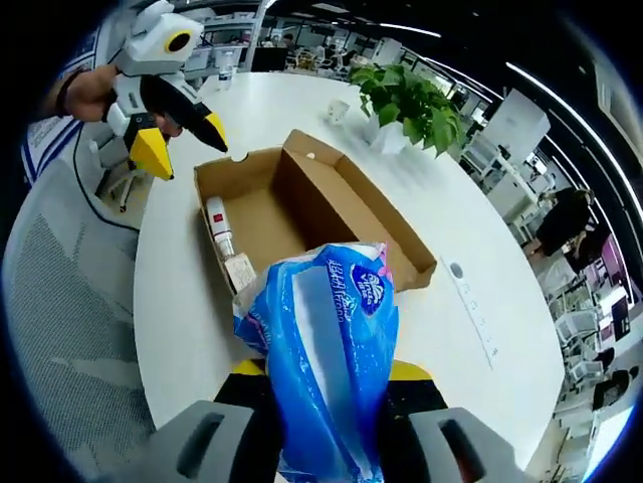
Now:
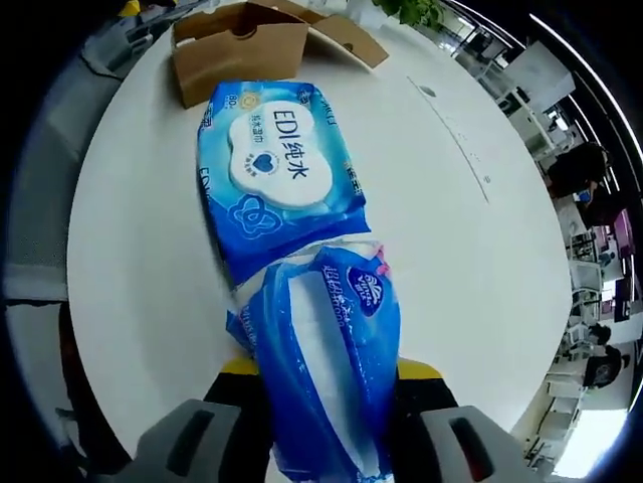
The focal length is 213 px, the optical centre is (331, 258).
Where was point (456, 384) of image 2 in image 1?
out of view
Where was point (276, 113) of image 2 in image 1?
hidden
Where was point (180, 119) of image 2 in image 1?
hidden
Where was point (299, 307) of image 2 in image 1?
moved
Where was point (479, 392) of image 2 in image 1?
out of view
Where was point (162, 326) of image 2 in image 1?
out of view
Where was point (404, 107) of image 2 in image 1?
[443, 319]
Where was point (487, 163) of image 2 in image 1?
[496, 330]
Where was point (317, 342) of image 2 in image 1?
moved
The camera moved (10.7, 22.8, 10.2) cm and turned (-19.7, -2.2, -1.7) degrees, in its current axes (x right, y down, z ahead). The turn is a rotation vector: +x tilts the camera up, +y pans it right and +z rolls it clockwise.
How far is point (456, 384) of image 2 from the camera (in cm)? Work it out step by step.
Same point in image 1: out of view, so can't triangulate
Depth by eye: about 17.9 cm
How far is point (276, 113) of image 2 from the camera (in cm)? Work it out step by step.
Same point in image 1: hidden, so can't triangulate
Depth by eye: about 14.6 cm
